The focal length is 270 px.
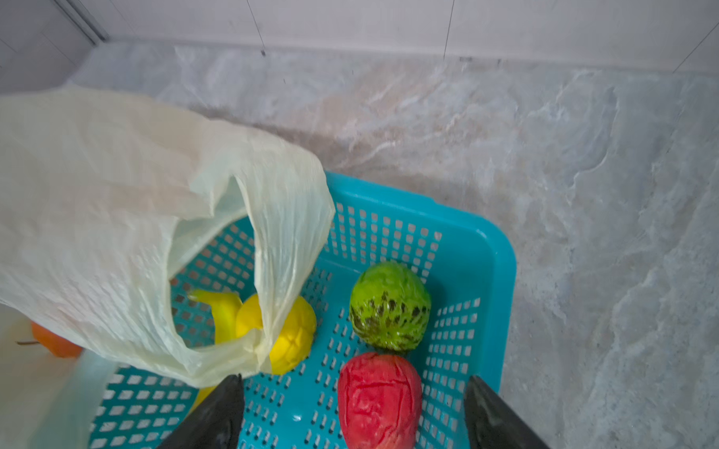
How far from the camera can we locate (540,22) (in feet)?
1.229

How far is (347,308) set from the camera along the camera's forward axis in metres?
0.279

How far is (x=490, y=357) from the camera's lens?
0.157 meters

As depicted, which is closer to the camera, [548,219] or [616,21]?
[548,219]

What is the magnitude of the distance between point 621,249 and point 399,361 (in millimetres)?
256

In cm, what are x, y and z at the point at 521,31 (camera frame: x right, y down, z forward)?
(22.4, -25.0, 38.6)

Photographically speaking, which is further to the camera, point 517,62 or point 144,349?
point 517,62

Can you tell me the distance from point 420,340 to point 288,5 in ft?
1.619

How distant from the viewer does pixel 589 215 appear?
0.968ft

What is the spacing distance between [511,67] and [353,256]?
14.17 inches

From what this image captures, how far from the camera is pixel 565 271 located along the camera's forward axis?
0.893 feet

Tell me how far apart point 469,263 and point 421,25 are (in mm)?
366

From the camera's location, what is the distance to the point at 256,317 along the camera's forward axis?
22.7 centimetres

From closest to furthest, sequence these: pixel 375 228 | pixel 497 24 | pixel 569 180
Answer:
pixel 375 228 → pixel 569 180 → pixel 497 24

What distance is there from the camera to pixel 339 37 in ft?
1.476

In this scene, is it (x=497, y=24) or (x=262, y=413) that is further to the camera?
(x=497, y=24)

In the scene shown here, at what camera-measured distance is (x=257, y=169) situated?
0.185 m

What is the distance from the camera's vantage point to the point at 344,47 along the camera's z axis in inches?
18.05

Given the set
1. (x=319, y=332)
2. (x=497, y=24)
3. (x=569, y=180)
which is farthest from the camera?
(x=497, y=24)

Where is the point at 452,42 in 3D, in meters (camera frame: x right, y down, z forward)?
(0.139, -0.255, 0.416)

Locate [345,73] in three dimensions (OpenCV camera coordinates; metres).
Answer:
(-0.024, -0.224, 0.436)

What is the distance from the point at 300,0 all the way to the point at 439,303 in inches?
18.18

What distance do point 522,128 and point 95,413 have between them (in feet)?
1.630
